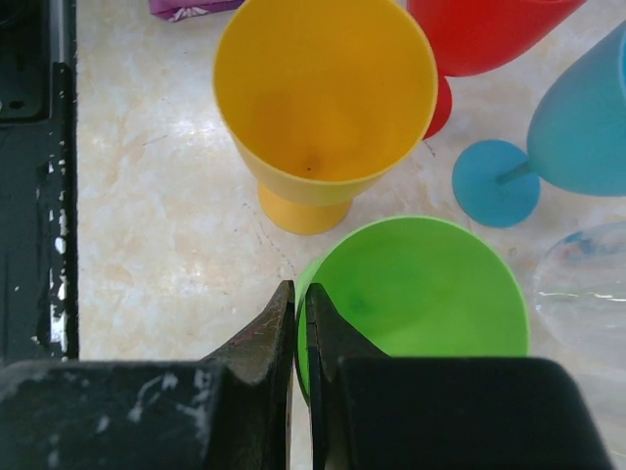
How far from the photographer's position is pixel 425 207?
30.8cm

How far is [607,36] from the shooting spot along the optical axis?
0.164 metres

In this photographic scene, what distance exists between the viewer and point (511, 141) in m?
0.321

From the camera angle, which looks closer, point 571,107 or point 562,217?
point 571,107

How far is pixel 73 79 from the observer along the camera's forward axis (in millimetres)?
303

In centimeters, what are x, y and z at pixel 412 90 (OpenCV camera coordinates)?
(4.1, -6.1, 15.7)

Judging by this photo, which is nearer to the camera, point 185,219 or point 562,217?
point 185,219

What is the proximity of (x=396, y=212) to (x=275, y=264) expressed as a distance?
104 mm

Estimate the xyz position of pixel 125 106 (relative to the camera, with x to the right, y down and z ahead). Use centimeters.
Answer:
(-14.8, -10.4, 30.1)

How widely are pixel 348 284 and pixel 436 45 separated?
133 mm

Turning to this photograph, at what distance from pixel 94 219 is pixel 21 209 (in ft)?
0.174

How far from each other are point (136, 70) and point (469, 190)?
0.285 metres

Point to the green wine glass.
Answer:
(420, 294)

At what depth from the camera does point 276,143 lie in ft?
0.720

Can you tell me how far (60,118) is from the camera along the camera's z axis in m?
0.293

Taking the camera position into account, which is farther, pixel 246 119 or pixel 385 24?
pixel 246 119

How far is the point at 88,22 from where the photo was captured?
1.009 ft

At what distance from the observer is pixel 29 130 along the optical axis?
0.290 m
